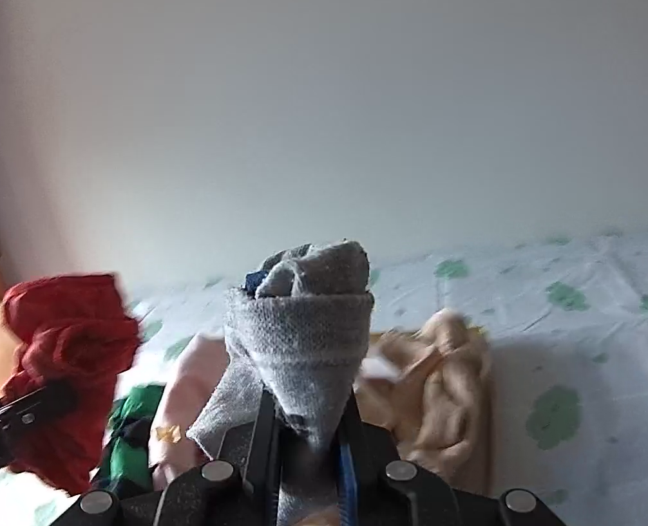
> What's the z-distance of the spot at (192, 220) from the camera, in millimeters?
678 mm.
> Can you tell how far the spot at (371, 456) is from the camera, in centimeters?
8.0 cm.
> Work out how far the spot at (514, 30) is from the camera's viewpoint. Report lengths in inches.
16.7 in.
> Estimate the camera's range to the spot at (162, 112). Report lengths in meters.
0.602 m.
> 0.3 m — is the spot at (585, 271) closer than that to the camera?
No.
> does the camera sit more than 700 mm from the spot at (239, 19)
No.
